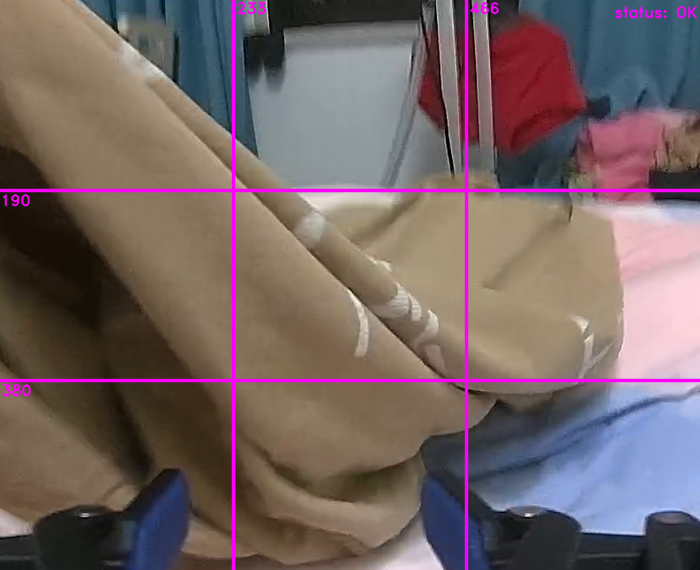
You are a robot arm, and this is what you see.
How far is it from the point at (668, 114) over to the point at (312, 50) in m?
approximately 0.99 m
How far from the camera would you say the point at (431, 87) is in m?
approximately 1.26 m
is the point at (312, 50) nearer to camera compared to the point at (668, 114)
no
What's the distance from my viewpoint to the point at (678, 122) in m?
approximately 1.41 m
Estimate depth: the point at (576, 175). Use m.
approximately 1.43 m
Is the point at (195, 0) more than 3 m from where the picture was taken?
no
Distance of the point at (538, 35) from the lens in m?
approximately 1.26 m
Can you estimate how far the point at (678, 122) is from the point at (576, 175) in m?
approximately 0.31 m
